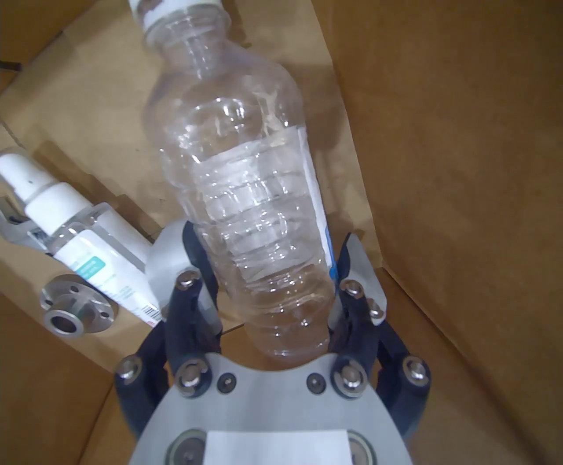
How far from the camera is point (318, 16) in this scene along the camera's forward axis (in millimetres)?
100

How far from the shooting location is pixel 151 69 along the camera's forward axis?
10.6 cm

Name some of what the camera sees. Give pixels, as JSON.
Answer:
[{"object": "box", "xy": [440, 154]}]

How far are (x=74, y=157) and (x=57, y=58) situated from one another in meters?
0.053

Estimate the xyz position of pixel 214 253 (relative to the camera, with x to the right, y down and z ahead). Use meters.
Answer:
(-0.029, 0.009, 0.104)

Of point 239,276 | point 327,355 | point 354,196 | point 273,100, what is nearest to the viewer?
point 327,355

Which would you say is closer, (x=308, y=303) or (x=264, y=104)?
(x=264, y=104)

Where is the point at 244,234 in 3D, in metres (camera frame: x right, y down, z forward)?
(-0.013, -0.001, 0.097)

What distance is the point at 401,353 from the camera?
75 mm

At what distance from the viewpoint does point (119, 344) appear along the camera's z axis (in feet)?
0.626

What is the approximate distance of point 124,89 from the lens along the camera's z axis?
0.109m

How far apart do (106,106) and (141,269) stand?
9.7 cm

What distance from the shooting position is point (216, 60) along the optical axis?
8.0cm

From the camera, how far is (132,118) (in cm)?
11.7

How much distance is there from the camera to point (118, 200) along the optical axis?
0.138 m

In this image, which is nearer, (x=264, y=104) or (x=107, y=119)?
(x=264, y=104)

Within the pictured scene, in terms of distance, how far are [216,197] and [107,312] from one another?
5.86 inches

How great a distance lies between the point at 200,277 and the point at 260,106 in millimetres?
76
